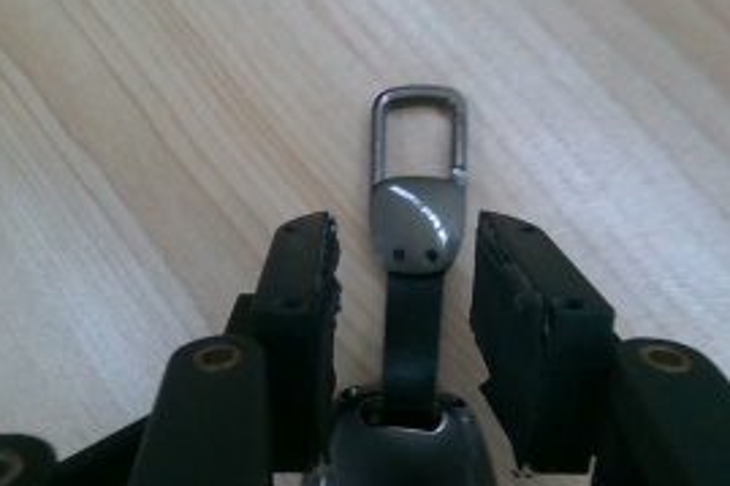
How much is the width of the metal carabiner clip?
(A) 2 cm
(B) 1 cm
(A) 2 cm
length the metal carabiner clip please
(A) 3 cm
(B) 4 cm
(B) 4 cm
